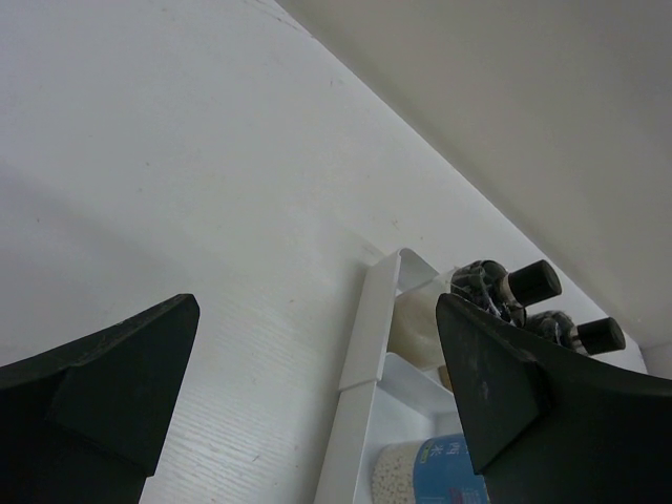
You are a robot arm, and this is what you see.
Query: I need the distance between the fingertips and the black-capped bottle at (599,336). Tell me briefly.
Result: Estimated at 25.7 centimetres.
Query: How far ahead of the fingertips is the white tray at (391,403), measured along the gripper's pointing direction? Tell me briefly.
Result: 3.3 centimetres in the pointing direction.
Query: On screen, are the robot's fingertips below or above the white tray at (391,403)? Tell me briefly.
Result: The robot's fingertips appear above the white tray at (391,403) in the image.
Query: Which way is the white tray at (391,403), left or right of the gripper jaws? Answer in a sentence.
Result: I'm going with right.
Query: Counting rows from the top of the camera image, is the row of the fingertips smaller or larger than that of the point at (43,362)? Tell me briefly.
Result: The row number is smaller for the fingertips.
